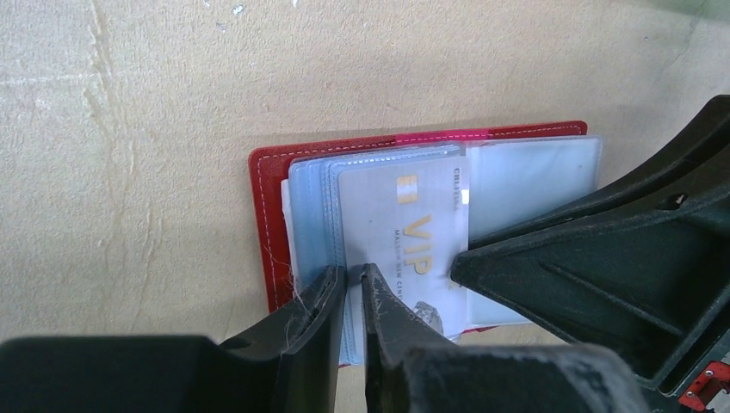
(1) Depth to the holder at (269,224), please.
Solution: 141 mm
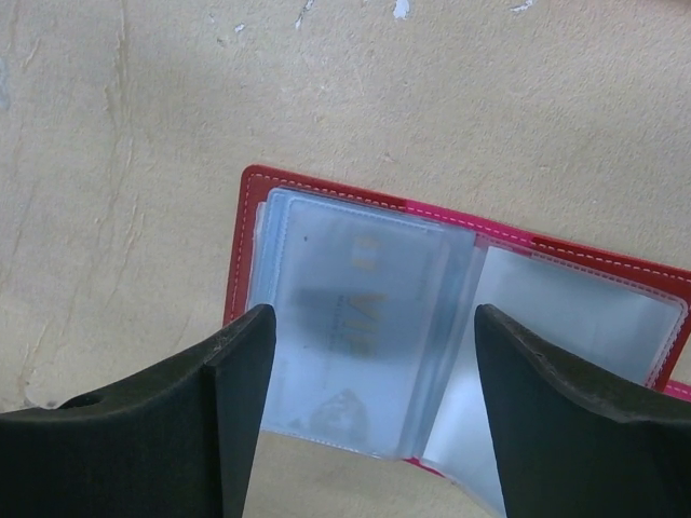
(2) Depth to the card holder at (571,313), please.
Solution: 154 mm
